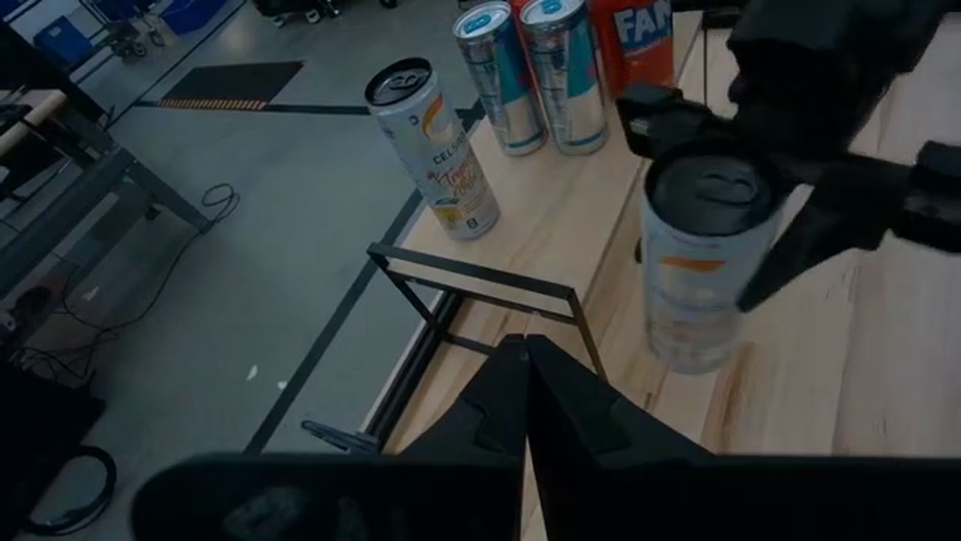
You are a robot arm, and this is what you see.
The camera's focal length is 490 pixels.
Operator: In a selfie-style mirrored version of this photo, is the white can @ (x=712, y=202) on the left side?
Robot: Yes
Operator: To shrink the gap between the silver can @ (x=415, y=117) and the white can @ (x=712, y=202), which way in the picture should the silver can @ (x=415, y=117) be slid, left or right?
Robot: Right
Operator: With x increasing rightward in the image, would sorting the list [the silver can @ (x=415, y=117), the blue can @ (x=581, y=140)] by ascending x leave it unchanged?
Robot: Yes
Operator: Compared with the red can @ (x=622, y=39), does the white can @ (x=712, y=202) have more room between it and the photo's bottom edge?
Robot: No
